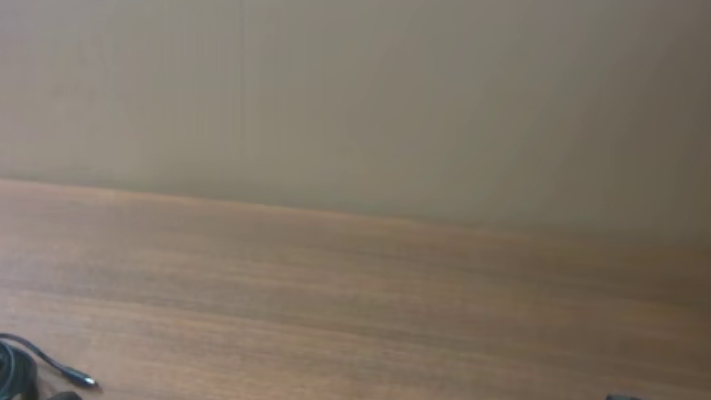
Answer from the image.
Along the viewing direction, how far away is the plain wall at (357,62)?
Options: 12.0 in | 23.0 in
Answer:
23.0 in
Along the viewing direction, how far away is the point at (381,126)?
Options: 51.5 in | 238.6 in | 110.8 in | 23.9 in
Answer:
23.9 in
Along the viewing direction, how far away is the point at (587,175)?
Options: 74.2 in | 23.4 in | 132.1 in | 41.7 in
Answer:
23.4 in
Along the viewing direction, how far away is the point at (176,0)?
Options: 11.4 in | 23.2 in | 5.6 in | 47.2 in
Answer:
23.2 in
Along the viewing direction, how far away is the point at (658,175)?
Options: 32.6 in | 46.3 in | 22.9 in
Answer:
22.9 in
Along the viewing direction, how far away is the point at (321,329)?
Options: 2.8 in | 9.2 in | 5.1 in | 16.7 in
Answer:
16.7 in
